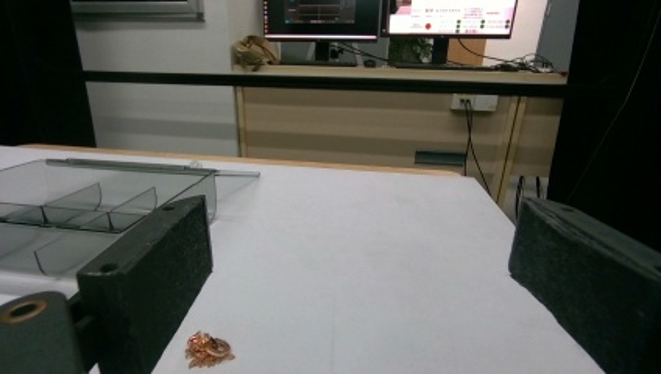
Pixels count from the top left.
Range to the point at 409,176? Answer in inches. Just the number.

17.5

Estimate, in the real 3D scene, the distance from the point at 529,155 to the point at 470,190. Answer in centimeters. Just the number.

106.5

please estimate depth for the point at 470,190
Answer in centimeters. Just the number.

40.2

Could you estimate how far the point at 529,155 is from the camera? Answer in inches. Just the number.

50.4

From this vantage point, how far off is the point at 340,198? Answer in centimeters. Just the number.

36.7

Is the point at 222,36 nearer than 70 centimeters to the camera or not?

no

